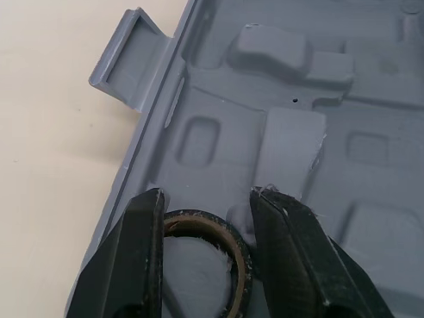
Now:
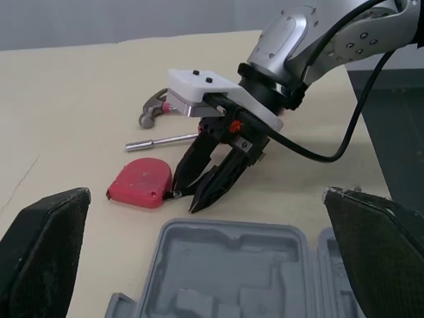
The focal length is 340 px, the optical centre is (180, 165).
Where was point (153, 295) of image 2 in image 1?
[195, 40]
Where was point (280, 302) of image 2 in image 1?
[422, 60]
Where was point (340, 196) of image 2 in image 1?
on the gripper
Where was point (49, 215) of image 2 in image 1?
on the gripper
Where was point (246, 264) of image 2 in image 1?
[356, 9]
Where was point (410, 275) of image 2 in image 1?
on the gripper
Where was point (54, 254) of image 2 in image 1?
on the gripper
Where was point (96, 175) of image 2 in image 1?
out of view
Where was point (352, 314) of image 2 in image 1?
out of view
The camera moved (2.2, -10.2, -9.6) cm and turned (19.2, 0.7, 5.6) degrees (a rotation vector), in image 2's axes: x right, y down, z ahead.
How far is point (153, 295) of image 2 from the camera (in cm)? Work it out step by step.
In image 1: (195, 40)
Lens distortion: small
Corrected for the turn = (195, 40) rotated by (-19.2, -0.7, -5.6) degrees = (184, 158)
Parallax in y = 158 − 295 = -137 px
Pixels from centre = 158 − 165 = -7 px
Depth = (focal length × move down − pixels from centre × move ahead) / parallax = (340 × (-10.2) − (-7) × (-9.6)) / (-137) = (-3468 − 67.2) / (-137) = -3535.2 / (-137) = 25.8 cm
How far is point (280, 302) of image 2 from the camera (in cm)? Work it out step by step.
In image 1: (422, 60)
Lens distortion: small
Corrected for the turn = (422, 60) rotated by (-19.2, -0.7, -5.6) degrees = (398, 156)
Parallax in y = 156 − 302 = -146 px
Pixels from centre = 156 − 165 = -9 px
Depth = (focal length × move down − pixels from centre × move ahead) / parallax = (340 × (-10.2) − (-9) × (-9.6)) / (-146) = (-3468 − 86.4) / (-146) = -3554.4 / (-146) = 24.3 cm
